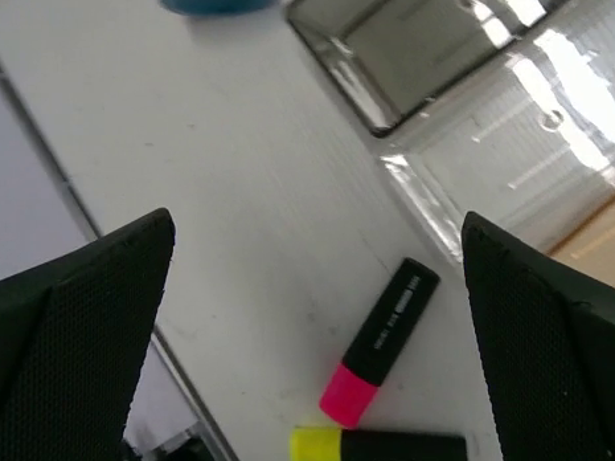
Robot, is the pink-cap marker seen at (373, 351) under 20 in from your finger tips?
Yes.

